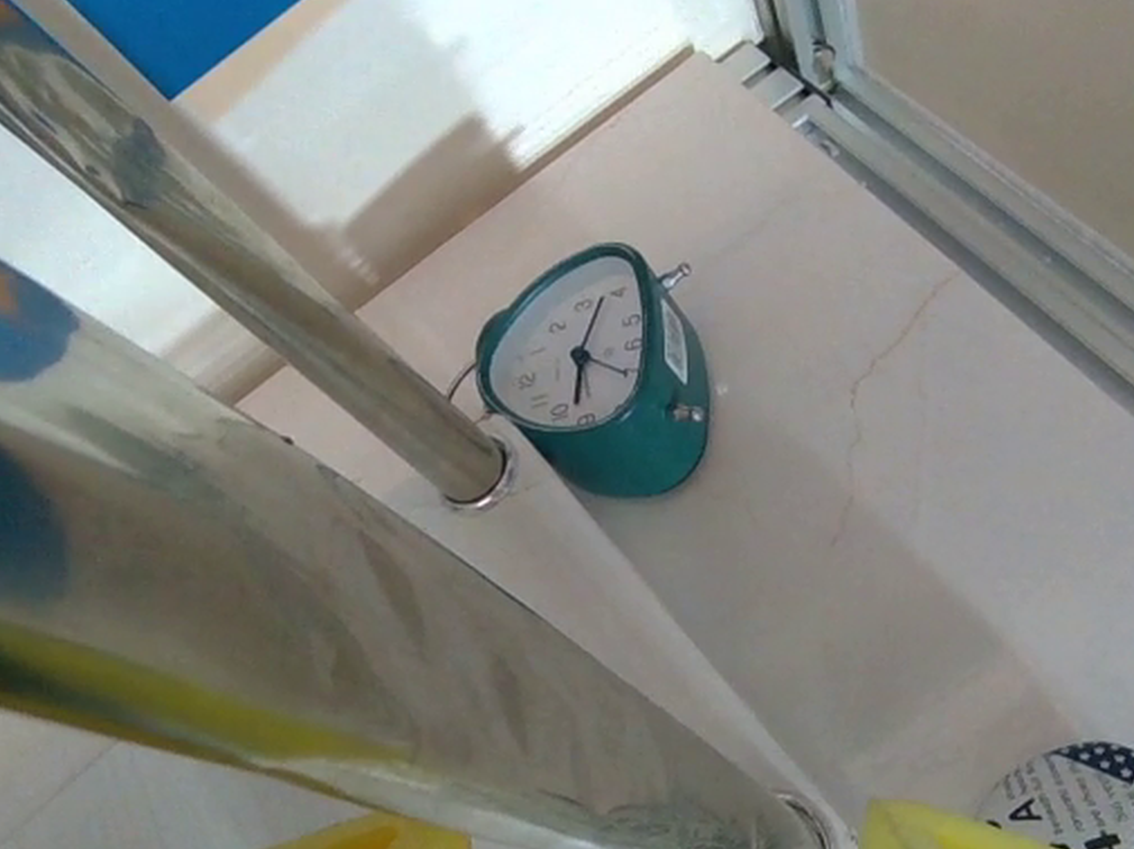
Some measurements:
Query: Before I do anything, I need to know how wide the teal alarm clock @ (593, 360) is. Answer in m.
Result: Best guess: 0.089 m.
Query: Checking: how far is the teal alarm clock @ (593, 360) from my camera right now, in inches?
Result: Roughly 12.8 in.
